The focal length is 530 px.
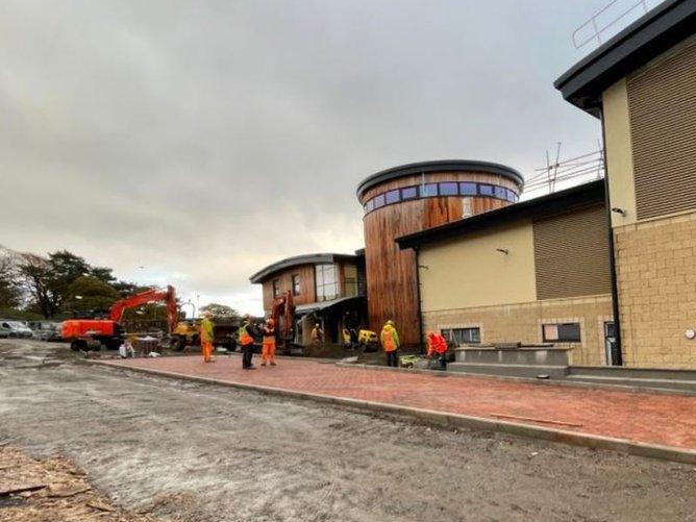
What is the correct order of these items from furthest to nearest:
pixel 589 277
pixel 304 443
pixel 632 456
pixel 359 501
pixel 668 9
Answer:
pixel 589 277, pixel 668 9, pixel 304 443, pixel 632 456, pixel 359 501

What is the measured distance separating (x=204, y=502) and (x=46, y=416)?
653 cm

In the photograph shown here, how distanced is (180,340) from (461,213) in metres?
17.5

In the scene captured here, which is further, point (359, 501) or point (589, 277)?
point (589, 277)

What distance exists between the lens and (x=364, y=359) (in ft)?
71.9

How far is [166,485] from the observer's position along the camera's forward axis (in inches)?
222

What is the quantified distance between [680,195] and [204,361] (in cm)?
1745

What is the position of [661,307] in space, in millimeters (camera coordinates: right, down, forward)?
(6886, 1034, 11134)

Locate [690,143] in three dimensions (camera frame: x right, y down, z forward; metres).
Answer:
(7.26, -2.50, 10.74)

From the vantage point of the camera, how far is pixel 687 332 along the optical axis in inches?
417

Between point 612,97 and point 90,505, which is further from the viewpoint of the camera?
point 612,97

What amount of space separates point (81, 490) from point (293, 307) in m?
20.4

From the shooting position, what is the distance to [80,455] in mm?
7009

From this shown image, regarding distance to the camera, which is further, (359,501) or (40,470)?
(40,470)

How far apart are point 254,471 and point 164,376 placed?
12321 mm

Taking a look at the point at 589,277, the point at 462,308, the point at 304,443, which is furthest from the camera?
the point at 462,308

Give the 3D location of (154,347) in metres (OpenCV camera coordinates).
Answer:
(-10.46, 4.75, 30.00)

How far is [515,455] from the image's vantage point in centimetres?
641

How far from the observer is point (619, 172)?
40.2ft

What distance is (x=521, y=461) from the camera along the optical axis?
617 cm

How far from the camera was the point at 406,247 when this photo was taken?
23.2 m

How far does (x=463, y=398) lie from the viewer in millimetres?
10142

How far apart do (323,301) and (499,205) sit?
1250cm
